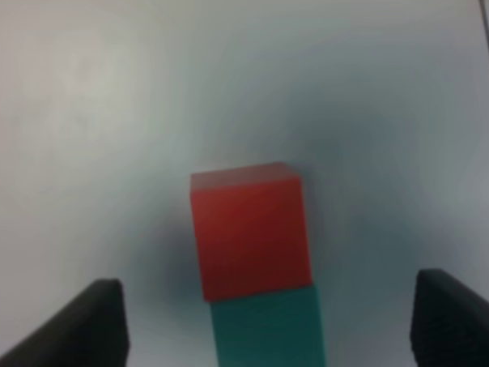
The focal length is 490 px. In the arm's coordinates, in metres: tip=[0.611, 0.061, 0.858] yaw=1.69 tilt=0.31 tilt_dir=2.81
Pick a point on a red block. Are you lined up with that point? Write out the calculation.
Red block: pixel (248, 229)
Spot straight below the gripper: (226, 235)
Error right in the picture ≈ 0.008 m
Error up in the picture ≈ 0.002 m
Picture right, in the arm's axes = (cos(yaw), sin(yaw)) = (cos(1.69), sin(1.69)) = (-0.119, 0.993)
Picture up, in the arm's axes = (-sin(yaw), cos(yaw)) = (-0.993, -0.119)
Move = error right · picture right + error up · picture up = 0.008 · (-0.119, 0.993) + 0.002 · (-0.993, -0.119) = (-0.003, 0.008) m
Target = tip + move = (0.611, 0.061) + (-0.003, 0.008) = (0.608, 0.069) m
Distance to move = √((-0.003)² + 0.008²) = 0.009 m
Lined up (within 0.02 m)? 0.009 < 0.02, so yes
